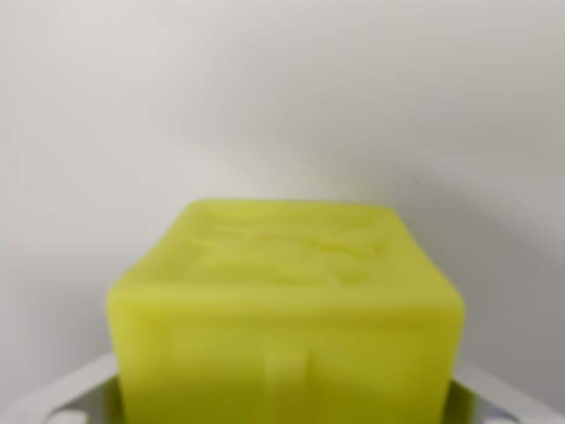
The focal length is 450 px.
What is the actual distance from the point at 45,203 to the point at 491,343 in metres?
0.13

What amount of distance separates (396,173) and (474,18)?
3.9 cm

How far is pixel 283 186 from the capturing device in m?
0.12

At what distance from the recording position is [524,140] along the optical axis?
110mm

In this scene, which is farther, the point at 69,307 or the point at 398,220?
the point at 69,307

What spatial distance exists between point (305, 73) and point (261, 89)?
11 millimetres

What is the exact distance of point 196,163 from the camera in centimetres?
11.4

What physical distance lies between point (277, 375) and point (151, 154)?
0.07 m

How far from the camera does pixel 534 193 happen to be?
114 mm

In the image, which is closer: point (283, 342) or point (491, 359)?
point (283, 342)

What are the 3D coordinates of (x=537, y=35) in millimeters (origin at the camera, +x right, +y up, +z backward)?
(57, 41, -104)

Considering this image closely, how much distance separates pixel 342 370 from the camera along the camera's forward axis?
7.4 cm

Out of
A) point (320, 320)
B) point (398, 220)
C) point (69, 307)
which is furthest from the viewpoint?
point (69, 307)

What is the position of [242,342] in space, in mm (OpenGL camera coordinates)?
(-7, -21, -71)

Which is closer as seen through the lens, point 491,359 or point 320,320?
point 320,320

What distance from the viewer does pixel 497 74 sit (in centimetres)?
10.6

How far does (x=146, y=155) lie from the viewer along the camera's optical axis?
4.46 inches

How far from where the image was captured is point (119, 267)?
12.1 cm

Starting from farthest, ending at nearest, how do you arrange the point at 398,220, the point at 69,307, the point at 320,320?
the point at 69,307
the point at 398,220
the point at 320,320

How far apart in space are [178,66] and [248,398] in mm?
76

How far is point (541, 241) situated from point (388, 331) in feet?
0.23

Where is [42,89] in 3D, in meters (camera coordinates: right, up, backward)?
(-0.060, 0.030, -0.109)

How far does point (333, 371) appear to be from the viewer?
0.242 feet
